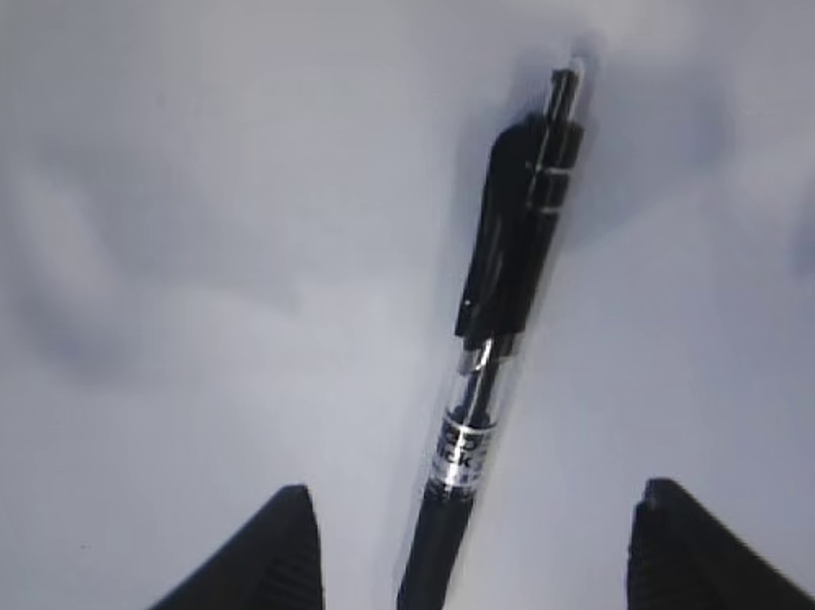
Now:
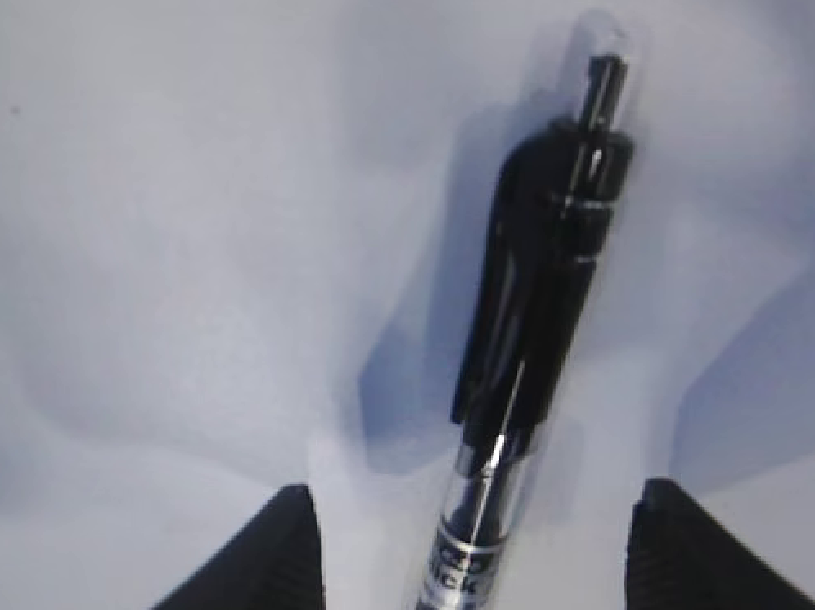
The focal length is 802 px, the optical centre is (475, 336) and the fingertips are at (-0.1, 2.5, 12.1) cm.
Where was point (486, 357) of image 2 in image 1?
[481, 282]
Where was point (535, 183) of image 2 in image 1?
[515, 157]
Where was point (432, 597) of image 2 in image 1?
[438, 472]
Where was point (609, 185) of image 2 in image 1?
[567, 157]
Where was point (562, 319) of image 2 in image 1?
[532, 254]
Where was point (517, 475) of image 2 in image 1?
[503, 372]
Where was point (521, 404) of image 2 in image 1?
[505, 317]
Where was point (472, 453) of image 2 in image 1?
[469, 356]
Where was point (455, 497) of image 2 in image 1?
[456, 394]
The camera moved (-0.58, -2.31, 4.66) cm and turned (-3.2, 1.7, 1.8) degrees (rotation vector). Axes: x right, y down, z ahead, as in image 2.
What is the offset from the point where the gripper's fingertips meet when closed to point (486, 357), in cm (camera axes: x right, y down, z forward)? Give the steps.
Same point in image 1: (481, 282)
Lens distortion: small
Corrected for the turn = (481, 282) rotated by (3.2, -1.7, -1.8) degrees = (455, 237)
Disparity in y = 237 - 357 = -120 px
Pixels from centre = 237 - 336 = -99 px
Depth = (focal length * move down - pixels from centre * move ahead) / disparity = (802 * (-2.31) - (-99) * 4.66) / (-120) = (-1852.62 - (-461.34)) / (-120) = -1391.28 / (-120) = 11.6 cm
Right of the camera = (x - centre x) * depth / focal length = (486 - 475) * 11.6 / 802 = 0.2 cm
Down from the camera = (y - centre y) * depth / focal length = (357 - 336) * 11.6 / 802 = 0.3 cm
Offset = (right, down, depth) - fingertips = (0.2, 0.3, 11.6) - (-0.1, 2.5, 12.1) = (0.3, -2.2, -0.5) cm
Would the fingertips close on that exact spot? no
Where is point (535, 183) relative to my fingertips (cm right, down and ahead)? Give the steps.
Same point in image 1: (515, 157)
Lens distortion: small
Corrected for the turn = (515, 157) rotated by (3.2, -1.7, -1.8) degrees = (485, 109)
Disparity in y = 109 - 183 = -74 px
Pixels from centre = 109 - 336 = -227 px
Depth = (focal length * move down - pixels from centre * move ahead) / disparity = (802 * (-2.31) - (-227) * 4.66) / (-74) = (-1852.62 - (-1057.82)) / (-74) = -794.8 / (-74) = 10.7 cm
Right of the camera = (x - centre x) * depth / focal length = (535 - 475) * 10.7 / 802 = 0.8 cm
Down from the camera = (y - centre y) * depth / focal length = (183 - 336) * 10.7 / 802 = -2.0 cm
Offset = (right, down, depth) - fingertips = (0.8, -2.0, 10.7) - (-0.1, 2.5, 12.1) = (0.9, -4.5, -1.4) cm
Would the fingertips close on that exact spot? no
